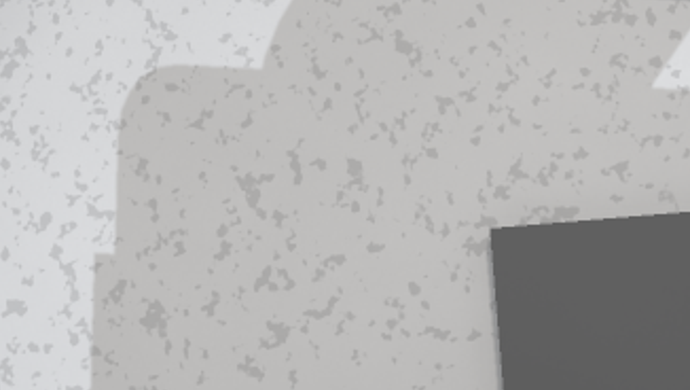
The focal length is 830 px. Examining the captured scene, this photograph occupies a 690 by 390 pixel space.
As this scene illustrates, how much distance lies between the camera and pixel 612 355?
139 mm

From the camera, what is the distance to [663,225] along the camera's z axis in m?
0.14

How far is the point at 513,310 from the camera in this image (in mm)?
143

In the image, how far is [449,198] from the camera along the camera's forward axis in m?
0.15

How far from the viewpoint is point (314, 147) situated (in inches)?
6.29

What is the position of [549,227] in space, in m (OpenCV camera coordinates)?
(0.036, 0.006, 0.145)

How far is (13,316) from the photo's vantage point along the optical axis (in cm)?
16.6

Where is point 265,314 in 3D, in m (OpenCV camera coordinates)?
(-0.015, 0.022, 0.156)

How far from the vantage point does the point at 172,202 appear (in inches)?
6.43

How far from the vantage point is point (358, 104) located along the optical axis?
6.28 inches

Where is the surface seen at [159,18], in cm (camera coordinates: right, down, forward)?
(-3.7, -3.5, 17.1)

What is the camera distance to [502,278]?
0.14 metres
